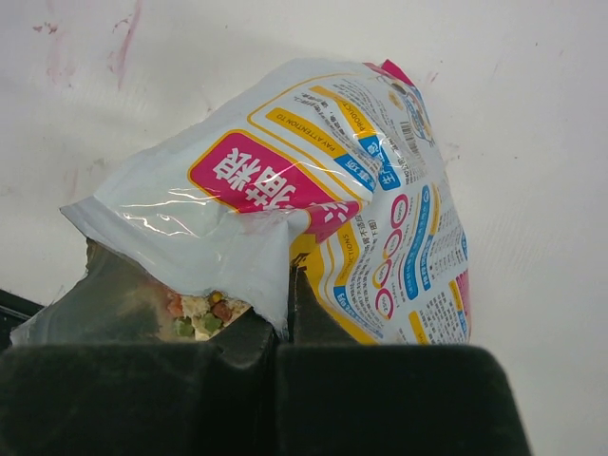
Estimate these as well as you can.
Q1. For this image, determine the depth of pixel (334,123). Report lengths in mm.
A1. The camera is 180 mm from pixel (334,123).

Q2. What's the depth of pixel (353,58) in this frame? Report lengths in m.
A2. Depth: 0.392 m.

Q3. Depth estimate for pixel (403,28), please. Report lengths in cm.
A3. Approximately 39.2 cm.

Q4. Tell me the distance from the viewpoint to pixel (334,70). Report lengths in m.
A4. Looks like 0.220 m.

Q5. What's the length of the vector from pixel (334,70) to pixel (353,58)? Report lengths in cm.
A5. Approximately 19.7 cm.

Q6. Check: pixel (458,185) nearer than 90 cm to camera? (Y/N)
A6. Y

